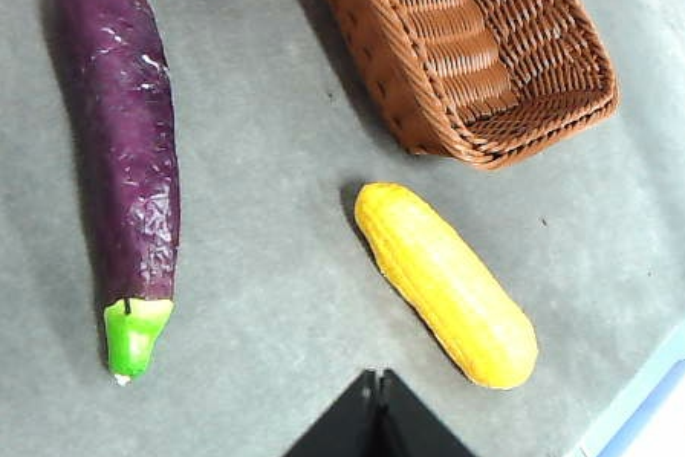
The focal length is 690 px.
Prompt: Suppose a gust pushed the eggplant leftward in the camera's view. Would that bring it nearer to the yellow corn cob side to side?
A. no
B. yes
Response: A

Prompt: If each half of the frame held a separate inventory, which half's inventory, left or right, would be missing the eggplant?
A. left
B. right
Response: B

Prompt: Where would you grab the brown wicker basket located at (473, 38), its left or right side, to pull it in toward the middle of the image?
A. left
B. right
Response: A

